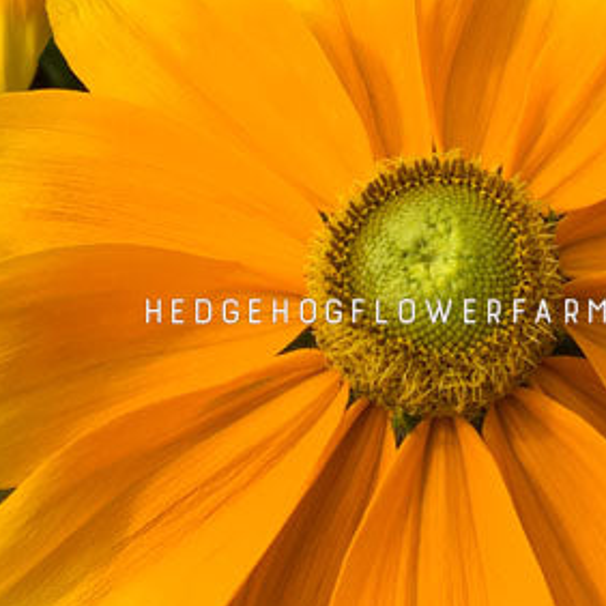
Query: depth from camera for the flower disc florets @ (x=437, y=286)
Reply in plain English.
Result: Roughly 200 millimetres from the viewpoint.
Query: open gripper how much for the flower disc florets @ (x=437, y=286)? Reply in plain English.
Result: About 24 millimetres, judging by the image.
